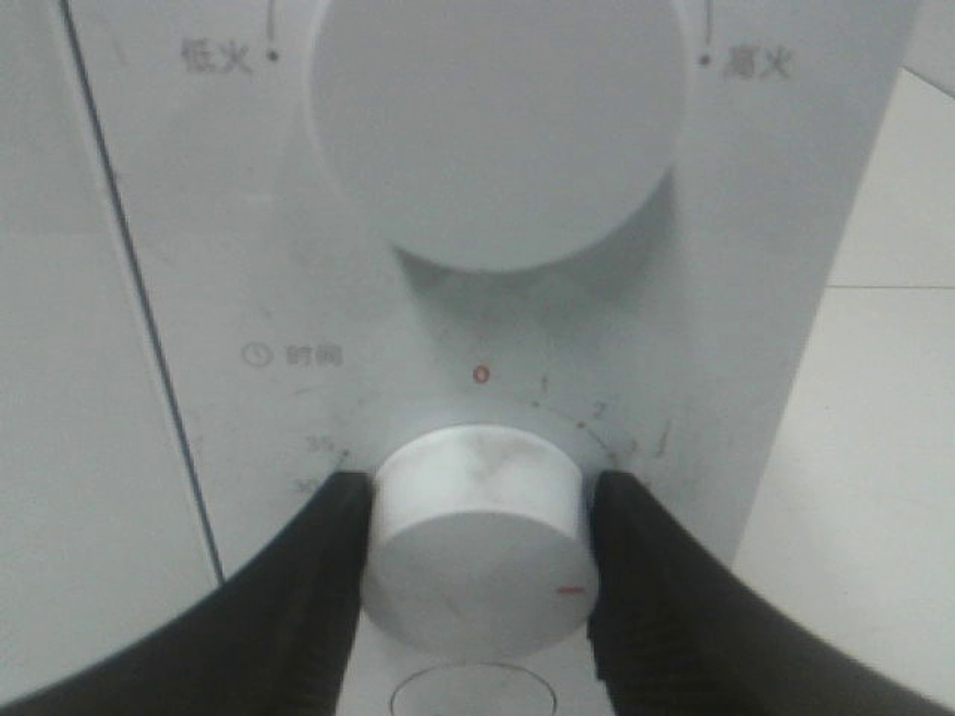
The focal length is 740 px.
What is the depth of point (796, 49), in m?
0.085
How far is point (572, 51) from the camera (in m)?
0.069
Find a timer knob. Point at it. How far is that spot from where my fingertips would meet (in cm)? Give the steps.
Where the fingertips would meet: pixel (479, 524), depth ≈ 12.0 cm
Timer knob: pixel (478, 573), depth ≈ 10.8 cm
Ahead = object depth − fingertip depth = 10.8 − 12.0 = -1.2 cm
Right of the fingertips ≈ 0.0 cm
Down from the fingertips ≈ 0.4 cm
Total distance = √(ahead² + right² + down²) = √((-1.2)² + 0.0² + 0.4²) = 1.3 cm
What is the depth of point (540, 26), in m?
0.068
